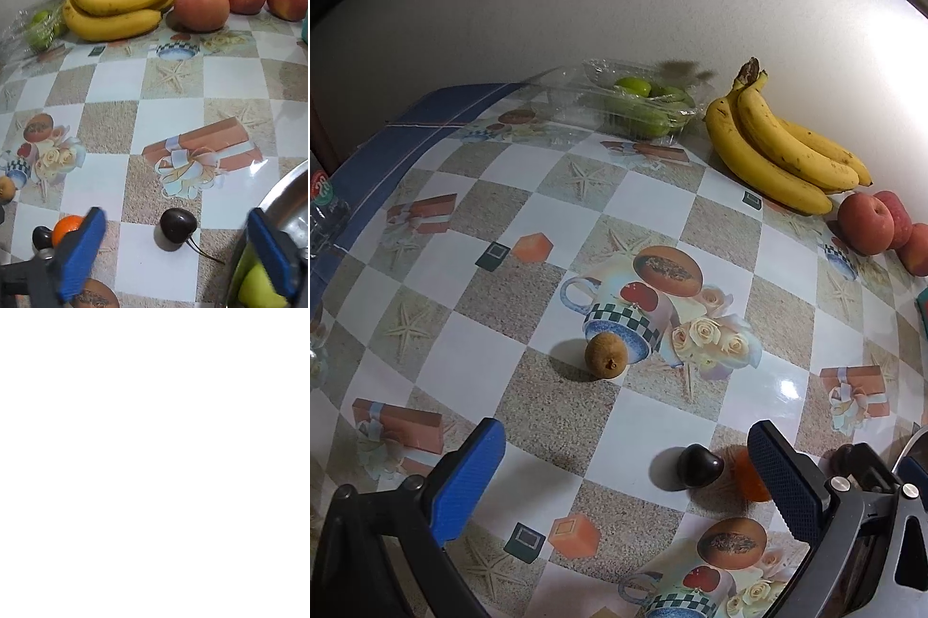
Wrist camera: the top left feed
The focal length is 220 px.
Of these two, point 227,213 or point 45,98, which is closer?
point 227,213

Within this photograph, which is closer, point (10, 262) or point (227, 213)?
point (227, 213)

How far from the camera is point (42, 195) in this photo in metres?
0.202

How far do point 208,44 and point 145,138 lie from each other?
5.66 inches

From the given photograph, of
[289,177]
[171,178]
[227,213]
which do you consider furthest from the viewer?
[171,178]

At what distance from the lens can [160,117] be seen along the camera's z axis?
0.204m

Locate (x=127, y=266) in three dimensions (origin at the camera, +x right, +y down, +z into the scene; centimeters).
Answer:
(-2.3, 9.1, 15.8)

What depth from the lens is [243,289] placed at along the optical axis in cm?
11.2

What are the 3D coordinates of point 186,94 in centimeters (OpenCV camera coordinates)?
(3.2, -6.0, 20.9)

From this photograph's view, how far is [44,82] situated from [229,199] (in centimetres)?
28.2

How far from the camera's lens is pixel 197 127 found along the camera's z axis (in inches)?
7.55

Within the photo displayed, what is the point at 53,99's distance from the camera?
0.252 meters

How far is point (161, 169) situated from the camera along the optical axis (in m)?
0.184

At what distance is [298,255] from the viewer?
6.3 cm

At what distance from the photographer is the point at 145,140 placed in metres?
0.199

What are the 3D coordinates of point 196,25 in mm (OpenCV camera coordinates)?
(49, -159, 230)

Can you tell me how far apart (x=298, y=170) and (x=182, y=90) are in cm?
13.5

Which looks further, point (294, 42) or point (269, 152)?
point (294, 42)

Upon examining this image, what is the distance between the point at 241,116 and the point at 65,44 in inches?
11.87

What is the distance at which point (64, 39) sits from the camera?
1.042ft

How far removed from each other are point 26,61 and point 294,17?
45.1 cm

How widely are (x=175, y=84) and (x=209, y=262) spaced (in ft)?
0.564

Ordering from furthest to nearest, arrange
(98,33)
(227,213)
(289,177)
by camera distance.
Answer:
1. (98,33)
2. (227,213)
3. (289,177)
